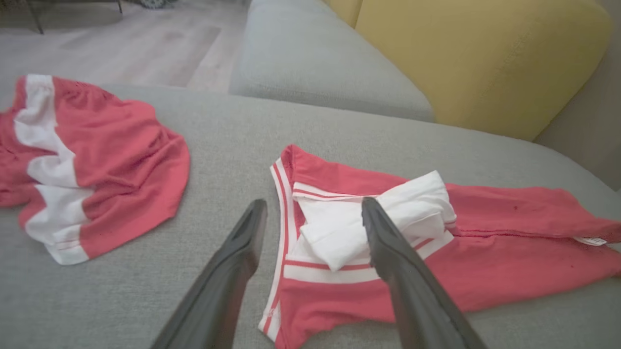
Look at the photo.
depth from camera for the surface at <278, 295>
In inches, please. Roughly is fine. 7 inches
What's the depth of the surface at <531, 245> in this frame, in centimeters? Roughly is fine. 24 centimeters
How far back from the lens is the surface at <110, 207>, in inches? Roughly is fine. 7 inches
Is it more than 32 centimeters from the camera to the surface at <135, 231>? no
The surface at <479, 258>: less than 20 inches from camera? yes
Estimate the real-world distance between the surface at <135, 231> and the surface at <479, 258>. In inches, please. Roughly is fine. 12 inches
